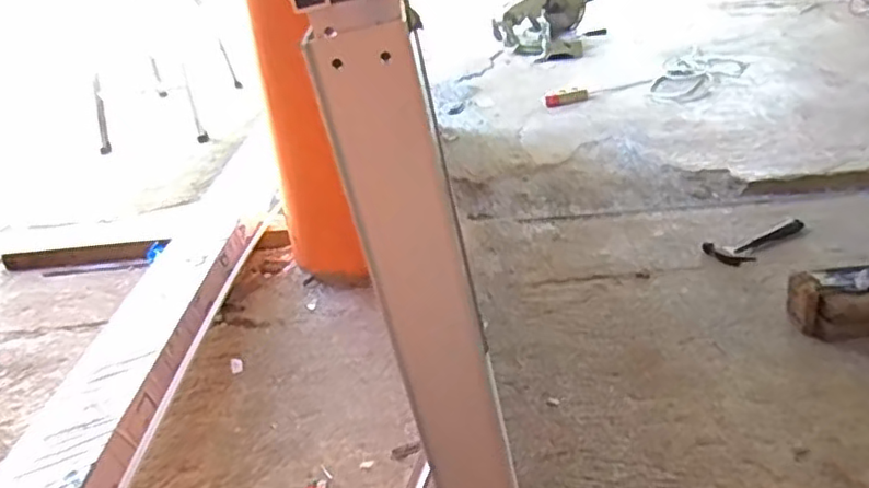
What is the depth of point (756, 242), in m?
1.51
